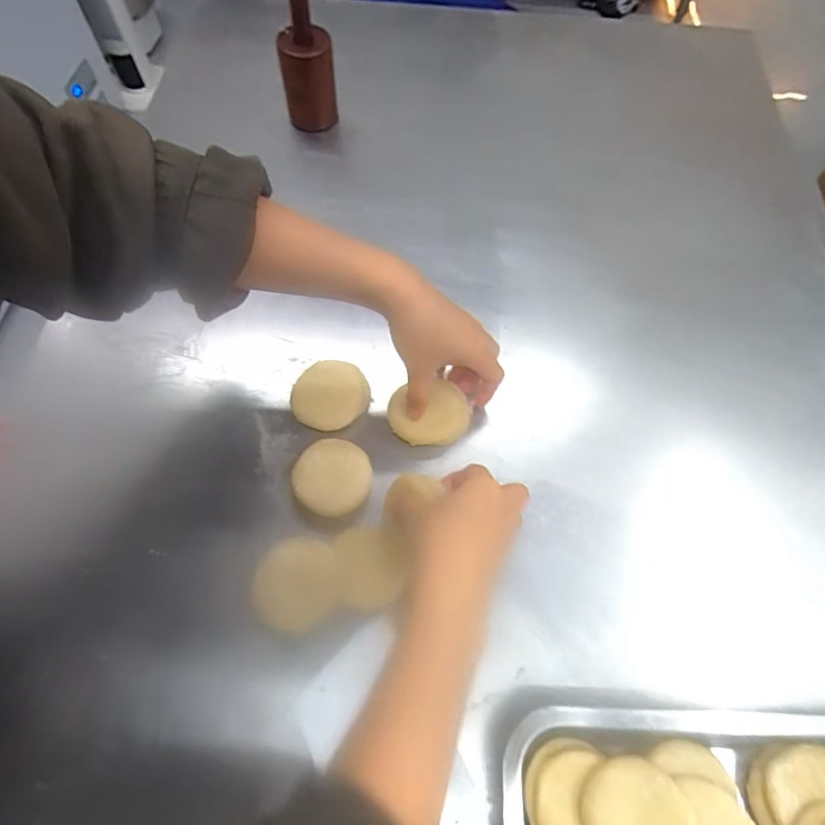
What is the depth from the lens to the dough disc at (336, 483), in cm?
42.8
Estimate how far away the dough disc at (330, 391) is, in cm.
46.1
